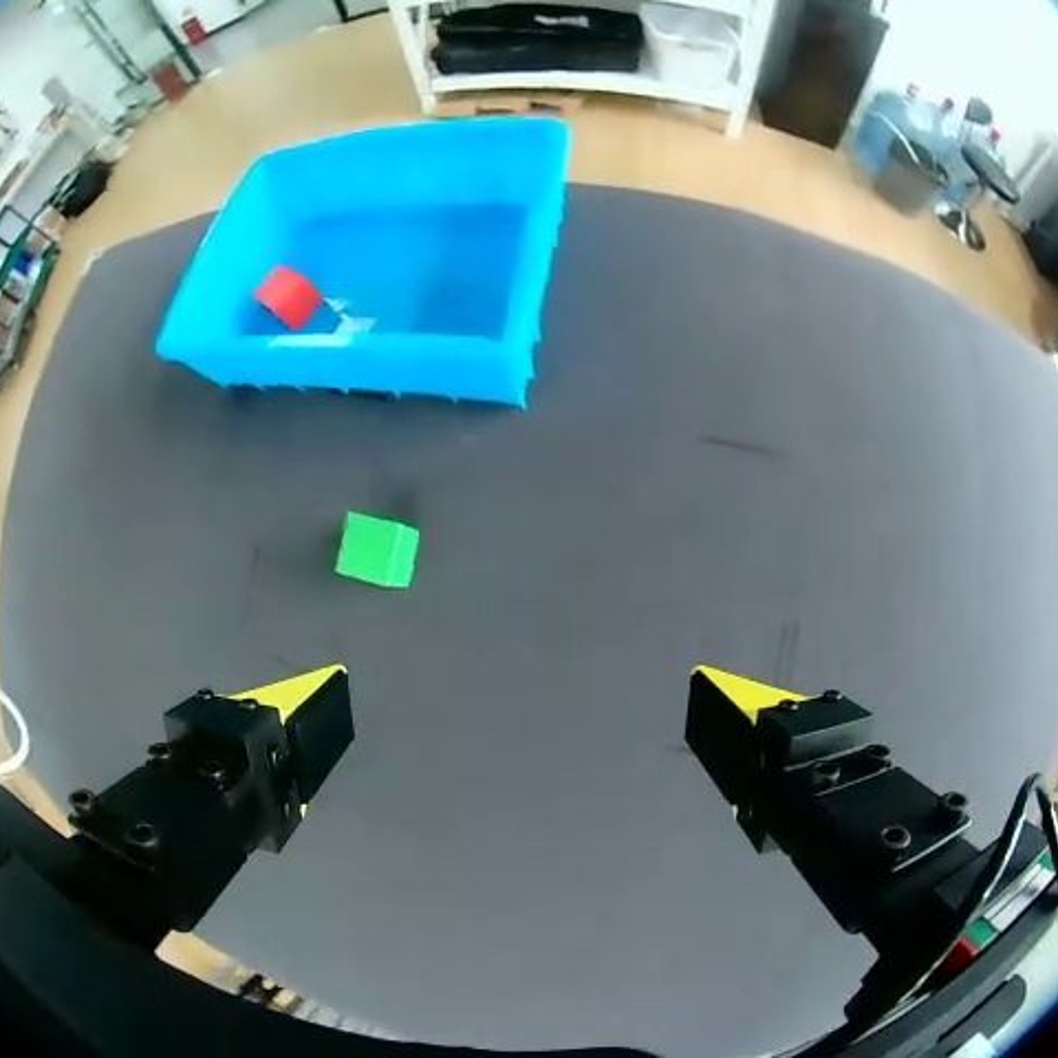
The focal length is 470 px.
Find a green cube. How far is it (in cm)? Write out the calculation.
Position in the image: (375, 549)
Endpoints: (370, 584), (385, 519)
Apparent size = √((385 - 370)² + (584 - 519)²) = 67 px
Actual size ≈ 3.1 cm
Distance from the camera = focal length · actual size / apparent size = 470 · 3.1 / 67 = 21.7 cm
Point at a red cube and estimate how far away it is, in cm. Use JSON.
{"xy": [287, 296], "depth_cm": 24.0}
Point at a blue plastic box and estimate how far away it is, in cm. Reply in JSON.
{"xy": [419, 225], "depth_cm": 27.4}
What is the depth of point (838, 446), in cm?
22.7
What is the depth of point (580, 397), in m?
0.24
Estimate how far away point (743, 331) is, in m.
0.24
